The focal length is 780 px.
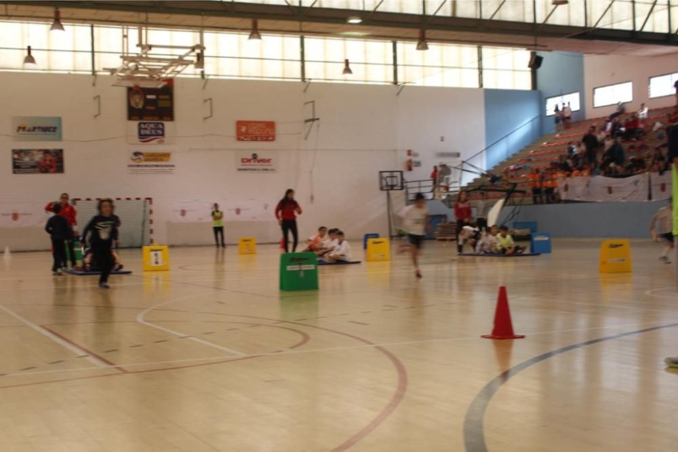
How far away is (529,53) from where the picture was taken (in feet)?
141

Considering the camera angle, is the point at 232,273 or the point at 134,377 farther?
the point at 232,273

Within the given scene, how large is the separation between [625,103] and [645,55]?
2.70 m

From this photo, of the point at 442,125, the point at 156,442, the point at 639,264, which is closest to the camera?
the point at 156,442

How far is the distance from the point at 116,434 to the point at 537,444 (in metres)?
2.43

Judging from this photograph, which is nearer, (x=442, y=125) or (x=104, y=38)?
(x=104, y=38)

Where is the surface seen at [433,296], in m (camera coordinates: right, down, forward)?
(1.46, 1.09, 12.03)

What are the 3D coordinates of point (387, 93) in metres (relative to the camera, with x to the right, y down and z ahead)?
(2.47, -6.78, 39.66)

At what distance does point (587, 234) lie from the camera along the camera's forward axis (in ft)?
104

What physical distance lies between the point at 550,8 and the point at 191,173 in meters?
17.0

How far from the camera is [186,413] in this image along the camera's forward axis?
5.09m

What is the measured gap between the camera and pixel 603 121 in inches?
1489

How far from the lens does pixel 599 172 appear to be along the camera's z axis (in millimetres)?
31359

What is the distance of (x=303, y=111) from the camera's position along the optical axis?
3766 cm

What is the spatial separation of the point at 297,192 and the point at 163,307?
26.6m

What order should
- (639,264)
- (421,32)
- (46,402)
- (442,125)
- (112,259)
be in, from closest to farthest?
(46,402) → (112,259) → (639,264) → (421,32) → (442,125)

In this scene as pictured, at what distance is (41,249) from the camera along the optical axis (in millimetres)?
32938

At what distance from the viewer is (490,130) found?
139 ft

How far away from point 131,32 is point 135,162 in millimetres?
5764

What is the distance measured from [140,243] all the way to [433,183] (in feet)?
49.0

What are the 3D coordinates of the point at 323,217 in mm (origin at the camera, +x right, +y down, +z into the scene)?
(-750, -433, 38219)

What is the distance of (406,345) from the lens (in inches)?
301
